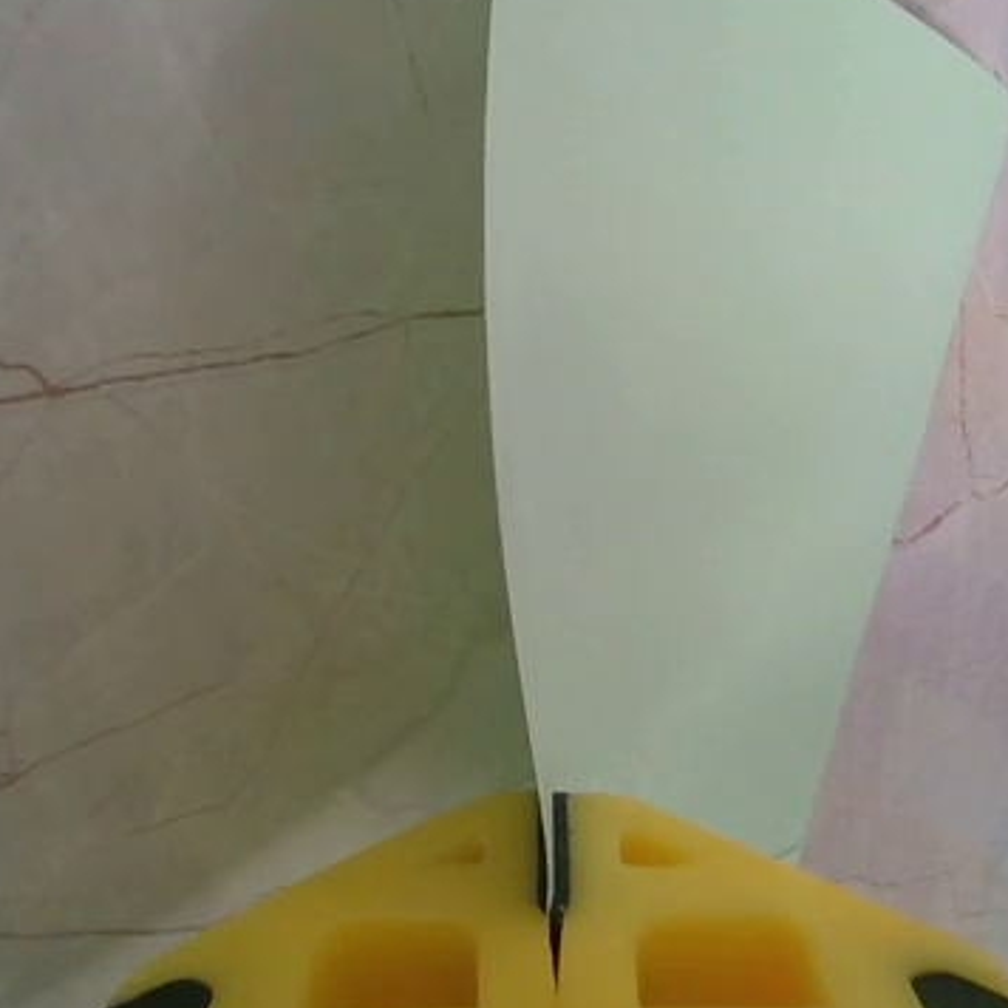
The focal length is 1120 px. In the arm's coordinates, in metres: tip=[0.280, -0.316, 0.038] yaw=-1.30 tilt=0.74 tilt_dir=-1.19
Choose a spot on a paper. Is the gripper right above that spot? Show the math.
Paper: pixel (743, 157)
Going straight down, the gripper lands at: (415, 749)
Offset right in the image ≈ 0.041 m
Offset up in the image ≈ 0.052 m
Image right, in the arm's axes = (cos(yaw), sin(yaw)) = (cos(-1.30), sin(-1.30)) = (0.267, -0.964)
Image up, in the arm's axes = (-sin(yaw), cos(yaw)) = (0.964, 0.267)
Move = offset right × image right + offset up × image up = 0.041 × (0.267, -0.964) + 0.052 × (0.964, 0.267) = (0.061, -0.026) m
Target = tip + move = (0.280, -0.316) + (0.061, -0.026) = (0.341, -0.342) m
Distance to move = √(0.061² + (-0.026)²) = 0.066 m
Lined up (within 0.02 m)? 0.066 ≥ 0.02, so no
